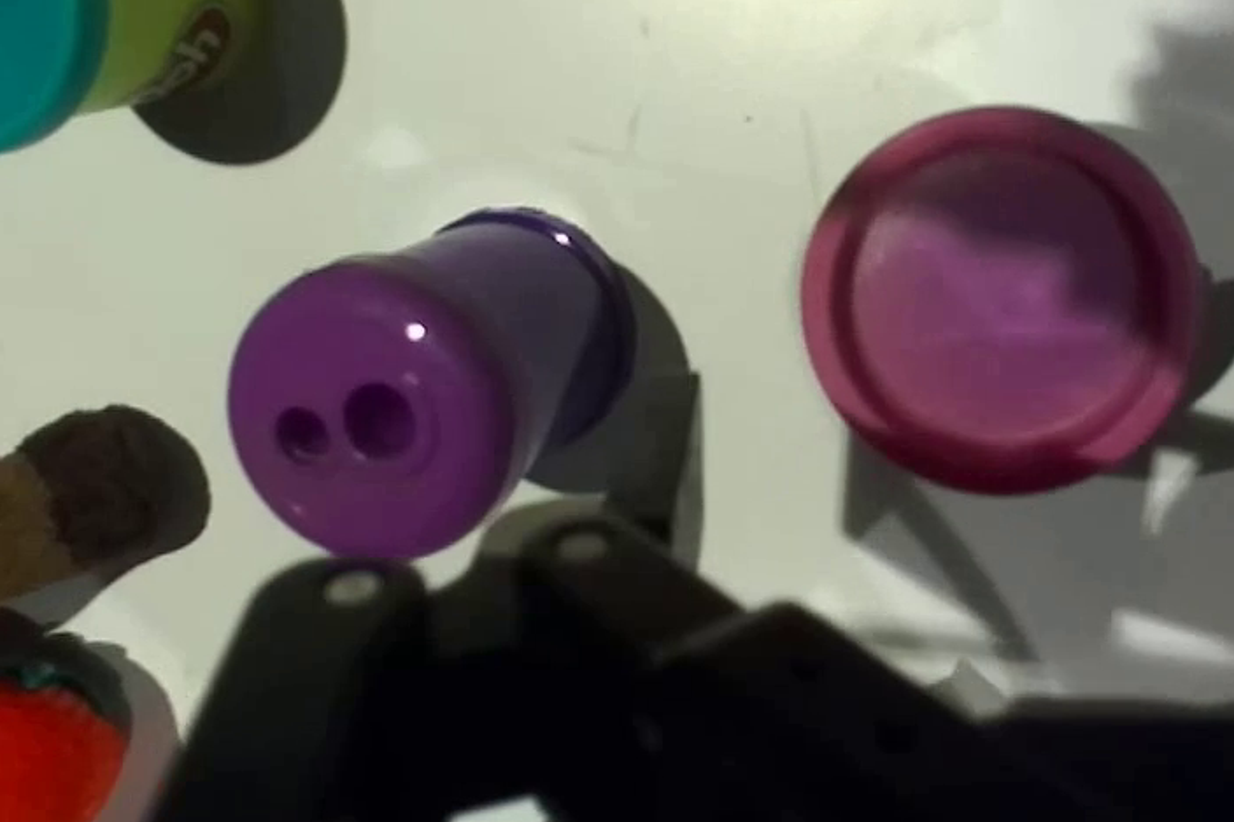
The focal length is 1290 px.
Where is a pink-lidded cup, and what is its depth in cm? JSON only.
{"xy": [1005, 297], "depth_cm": 16.7}
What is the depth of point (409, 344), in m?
0.181
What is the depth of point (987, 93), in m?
0.213
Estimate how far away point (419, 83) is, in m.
0.235
